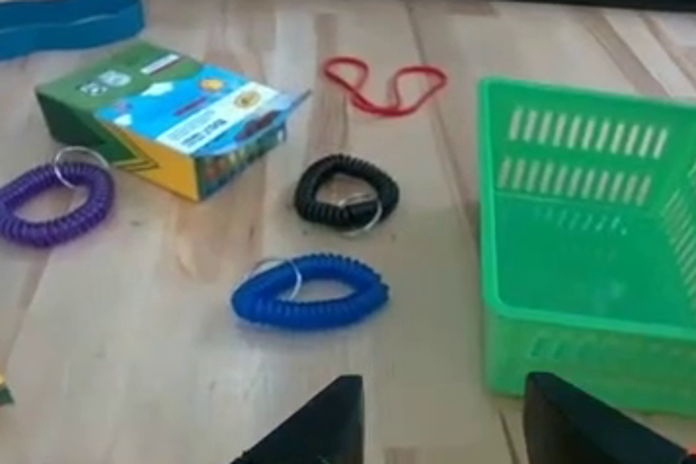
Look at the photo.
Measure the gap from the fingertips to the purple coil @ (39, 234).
about 22.7 cm

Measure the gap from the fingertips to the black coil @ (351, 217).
about 19.1 cm

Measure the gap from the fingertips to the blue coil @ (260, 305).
about 14.9 cm

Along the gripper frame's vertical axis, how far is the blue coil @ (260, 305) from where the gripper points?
3.0 cm down

